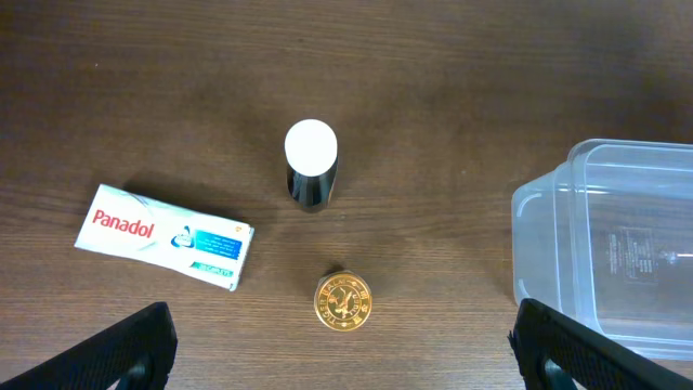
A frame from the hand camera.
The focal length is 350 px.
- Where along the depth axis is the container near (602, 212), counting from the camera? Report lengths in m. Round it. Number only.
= 0.32
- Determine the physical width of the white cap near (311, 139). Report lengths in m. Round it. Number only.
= 0.03
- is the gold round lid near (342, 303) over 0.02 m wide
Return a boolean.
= true
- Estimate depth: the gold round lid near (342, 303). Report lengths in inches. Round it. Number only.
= 10
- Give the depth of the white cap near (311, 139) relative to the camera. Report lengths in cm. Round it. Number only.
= 20
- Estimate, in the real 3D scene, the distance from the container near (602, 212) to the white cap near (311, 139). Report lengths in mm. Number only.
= 288
